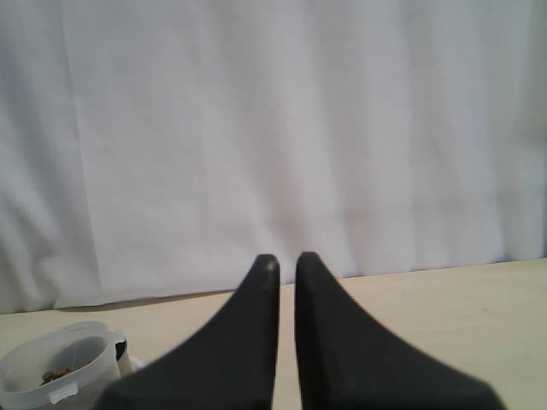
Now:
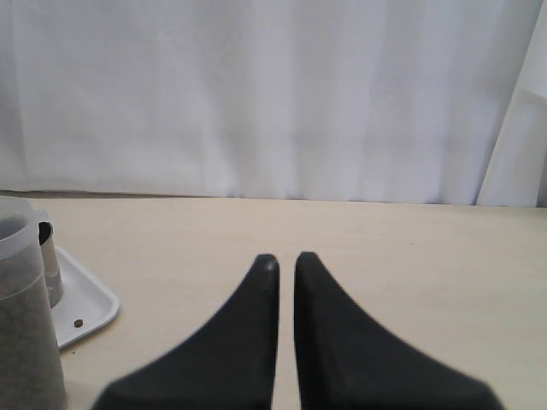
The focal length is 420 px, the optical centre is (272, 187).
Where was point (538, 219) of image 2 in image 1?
out of view
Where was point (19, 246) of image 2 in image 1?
[100, 370]
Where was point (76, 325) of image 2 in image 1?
out of view
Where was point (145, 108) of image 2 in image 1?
[199, 211]
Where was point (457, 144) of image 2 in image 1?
[511, 198]
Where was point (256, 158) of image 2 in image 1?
[308, 241]
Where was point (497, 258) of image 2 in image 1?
out of view
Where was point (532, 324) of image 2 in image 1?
out of view
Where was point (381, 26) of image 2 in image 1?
[406, 101]
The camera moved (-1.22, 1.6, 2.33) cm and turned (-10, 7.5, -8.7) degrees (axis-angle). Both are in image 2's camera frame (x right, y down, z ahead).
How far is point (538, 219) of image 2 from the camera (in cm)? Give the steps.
In image 1: out of view, so can't triangulate
Depth ≈ 68.5 cm
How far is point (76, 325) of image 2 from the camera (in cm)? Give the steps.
In image 1: out of view, so can't triangulate
Depth ≈ 42.1 cm
